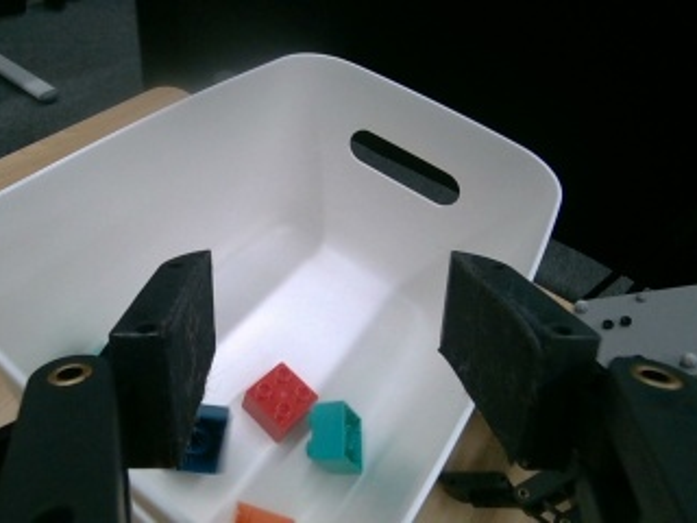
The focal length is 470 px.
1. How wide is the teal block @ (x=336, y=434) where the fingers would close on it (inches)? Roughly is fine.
around 1 inch
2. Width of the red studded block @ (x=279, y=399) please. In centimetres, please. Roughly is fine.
around 3 centimetres
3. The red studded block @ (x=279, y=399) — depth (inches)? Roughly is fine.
around 11 inches
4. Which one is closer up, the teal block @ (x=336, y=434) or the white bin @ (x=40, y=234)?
the white bin
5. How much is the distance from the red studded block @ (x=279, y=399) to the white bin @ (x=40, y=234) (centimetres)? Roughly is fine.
around 15 centimetres
